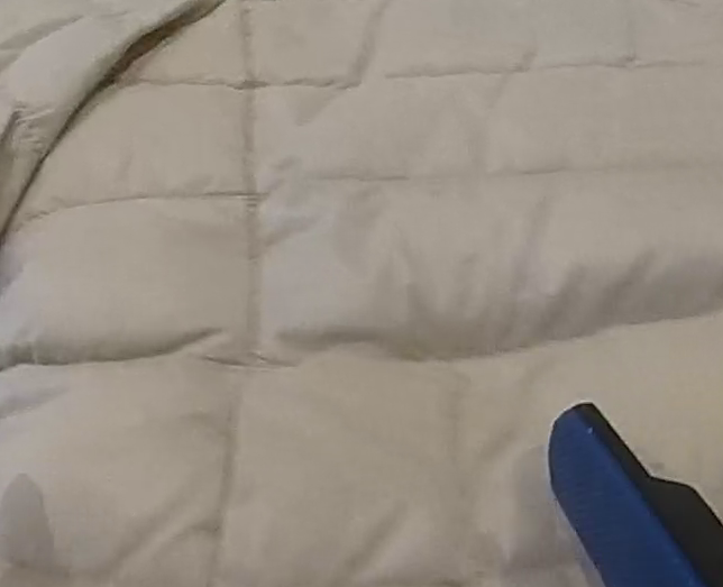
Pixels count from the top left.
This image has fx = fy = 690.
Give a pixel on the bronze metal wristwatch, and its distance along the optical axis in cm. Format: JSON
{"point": null, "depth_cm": null}
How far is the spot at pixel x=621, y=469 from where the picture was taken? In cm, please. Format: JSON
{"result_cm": 9}
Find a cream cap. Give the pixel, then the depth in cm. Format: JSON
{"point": null, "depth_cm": null}
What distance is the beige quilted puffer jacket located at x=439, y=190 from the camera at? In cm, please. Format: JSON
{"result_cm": 16}
